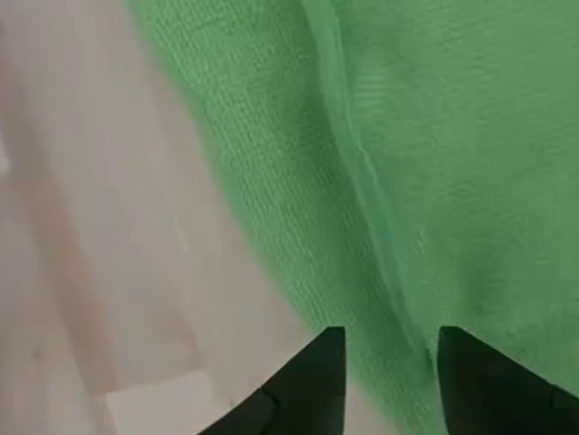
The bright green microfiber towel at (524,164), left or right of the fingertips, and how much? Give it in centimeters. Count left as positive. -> -3.4
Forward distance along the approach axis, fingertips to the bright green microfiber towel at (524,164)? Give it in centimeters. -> 2.9
